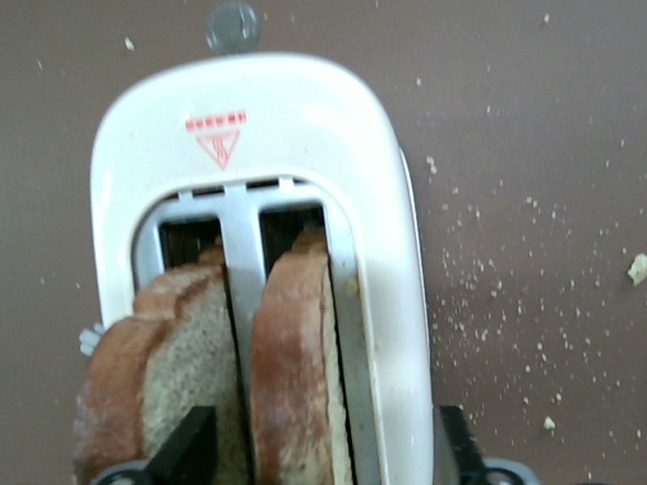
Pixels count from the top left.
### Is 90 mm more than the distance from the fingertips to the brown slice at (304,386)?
yep

